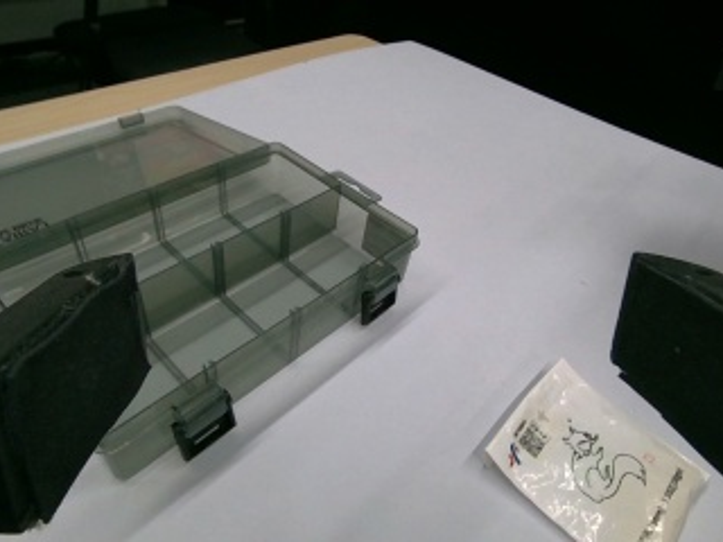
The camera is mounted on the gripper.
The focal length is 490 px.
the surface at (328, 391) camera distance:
0.25m
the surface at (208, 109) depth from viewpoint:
0.45m
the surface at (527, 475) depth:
0.23m
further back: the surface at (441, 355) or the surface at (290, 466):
the surface at (441, 355)
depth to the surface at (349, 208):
0.32m
